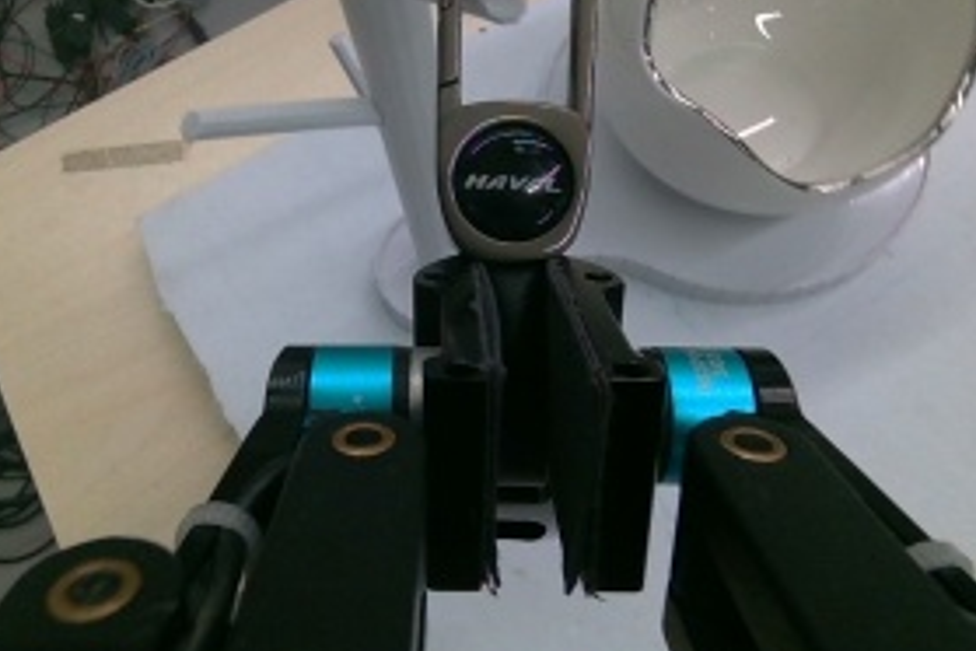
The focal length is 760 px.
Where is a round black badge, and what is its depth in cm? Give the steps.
Position in the image: (512, 176)
Edges: (453, 182), (571, 182)
Size in pixels = 571 - 453 = 118 px
Actual size ≈ 1.9 cm
Depth = focal length · actual size / size in pixels = 760 · 1.9 / 118 = 12.2 cm
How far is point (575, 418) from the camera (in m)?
0.091
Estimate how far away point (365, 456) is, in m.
0.071
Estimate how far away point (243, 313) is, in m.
0.333
